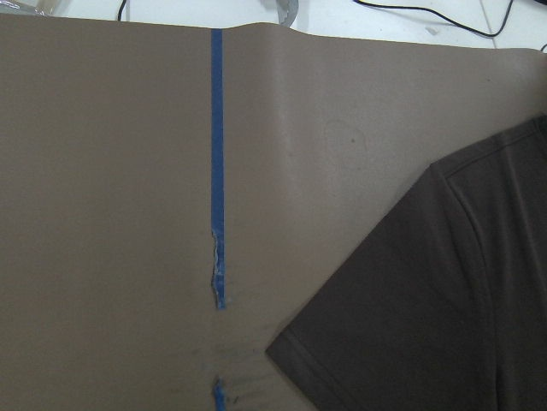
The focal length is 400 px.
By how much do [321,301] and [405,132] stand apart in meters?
0.16

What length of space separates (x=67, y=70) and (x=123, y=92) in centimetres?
4.8

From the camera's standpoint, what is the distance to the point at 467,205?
0.31m

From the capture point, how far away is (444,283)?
28.4 centimetres

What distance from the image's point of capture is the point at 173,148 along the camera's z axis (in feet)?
0.97

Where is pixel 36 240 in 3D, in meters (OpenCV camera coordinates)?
(-0.154, 0.021, 0.257)

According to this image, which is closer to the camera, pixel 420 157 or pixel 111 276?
pixel 111 276

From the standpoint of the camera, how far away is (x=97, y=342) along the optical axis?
9.43 inches

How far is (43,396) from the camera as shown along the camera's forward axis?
22.5 cm

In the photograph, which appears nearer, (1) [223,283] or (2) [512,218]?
(1) [223,283]

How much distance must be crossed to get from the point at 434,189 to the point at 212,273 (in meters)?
0.18

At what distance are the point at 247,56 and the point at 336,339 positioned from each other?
0.771ft

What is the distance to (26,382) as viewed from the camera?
0.23 meters

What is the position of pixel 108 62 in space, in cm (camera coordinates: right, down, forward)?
(-13.1, -11.5, 31.5)

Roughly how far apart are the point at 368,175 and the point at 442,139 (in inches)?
3.03

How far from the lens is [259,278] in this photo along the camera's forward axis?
0.27 meters

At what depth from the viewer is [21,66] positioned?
304 mm

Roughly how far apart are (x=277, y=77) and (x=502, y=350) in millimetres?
265

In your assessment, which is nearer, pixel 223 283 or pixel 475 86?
pixel 223 283

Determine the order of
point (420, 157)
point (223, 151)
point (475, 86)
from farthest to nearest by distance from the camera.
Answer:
point (475, 86) → point (420, 157) → point (223, 151)

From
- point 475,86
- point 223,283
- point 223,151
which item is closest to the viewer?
point 223,283

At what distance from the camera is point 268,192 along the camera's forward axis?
29.1 centimetres

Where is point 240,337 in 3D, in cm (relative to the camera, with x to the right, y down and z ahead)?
(-2.1, 8.2, 25.1)
